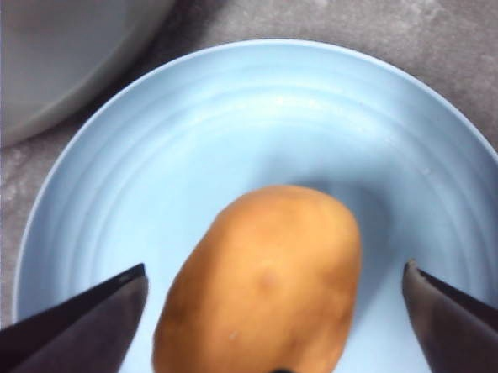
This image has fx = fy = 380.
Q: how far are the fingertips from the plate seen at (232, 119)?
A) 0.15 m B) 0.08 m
B)
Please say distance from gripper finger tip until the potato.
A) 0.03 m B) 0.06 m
A)
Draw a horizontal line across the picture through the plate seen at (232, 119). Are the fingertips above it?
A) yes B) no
B)
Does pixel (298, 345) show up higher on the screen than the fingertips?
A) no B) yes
A)
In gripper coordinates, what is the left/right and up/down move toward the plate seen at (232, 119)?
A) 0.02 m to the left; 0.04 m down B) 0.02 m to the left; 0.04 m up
B)
